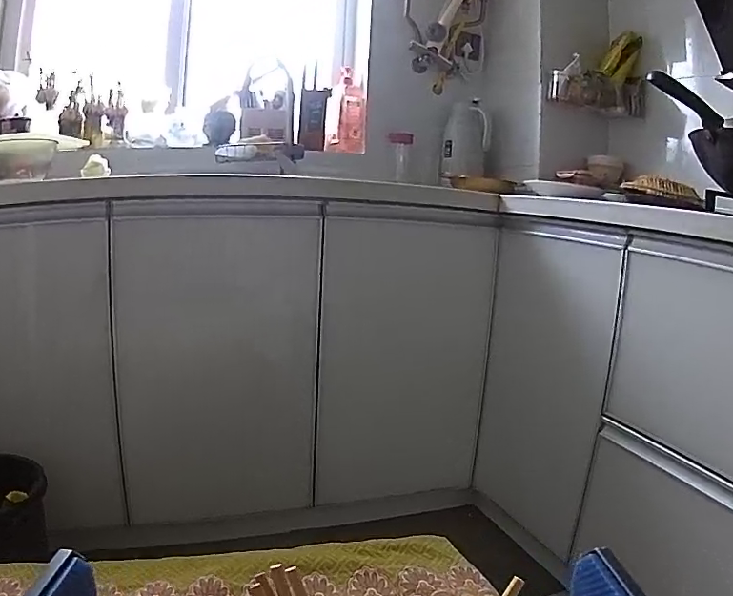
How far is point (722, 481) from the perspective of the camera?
2.376 ft

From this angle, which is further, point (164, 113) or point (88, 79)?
point (164, 113)

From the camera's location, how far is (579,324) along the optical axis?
105.7 centimetres

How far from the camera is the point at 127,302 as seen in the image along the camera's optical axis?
102.6 centimetres

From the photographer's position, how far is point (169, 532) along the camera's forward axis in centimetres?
112.8

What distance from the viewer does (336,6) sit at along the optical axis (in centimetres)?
173.8

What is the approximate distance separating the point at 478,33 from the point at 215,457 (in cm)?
150.0

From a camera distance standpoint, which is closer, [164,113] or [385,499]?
[385,499]

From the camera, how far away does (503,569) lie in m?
1.169

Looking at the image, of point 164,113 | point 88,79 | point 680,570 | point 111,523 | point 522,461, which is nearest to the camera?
point 680,570

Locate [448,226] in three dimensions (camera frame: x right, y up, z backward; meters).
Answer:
(0.174, 0.155, -1.247)

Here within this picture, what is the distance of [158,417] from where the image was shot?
1079mm

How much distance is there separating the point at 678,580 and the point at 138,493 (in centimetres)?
103.0

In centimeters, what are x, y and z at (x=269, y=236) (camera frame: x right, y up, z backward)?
(-18.3, 11.9, -111.0)

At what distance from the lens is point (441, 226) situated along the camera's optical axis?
1243 mm

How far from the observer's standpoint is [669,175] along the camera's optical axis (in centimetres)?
145.1

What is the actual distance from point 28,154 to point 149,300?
18.44 inches

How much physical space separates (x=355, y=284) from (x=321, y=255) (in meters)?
0.093

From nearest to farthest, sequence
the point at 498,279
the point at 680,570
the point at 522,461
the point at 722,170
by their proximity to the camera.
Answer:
the point at 680,570 < the point at 722,170 < the point at 522,461 < the point at 498,279

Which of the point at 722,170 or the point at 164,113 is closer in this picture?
the point at 722,170

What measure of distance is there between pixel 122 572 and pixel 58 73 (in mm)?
1414

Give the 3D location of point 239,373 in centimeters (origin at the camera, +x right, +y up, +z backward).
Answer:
(-24.8, -14.5, -112.9)

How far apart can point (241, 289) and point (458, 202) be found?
0.490 metres
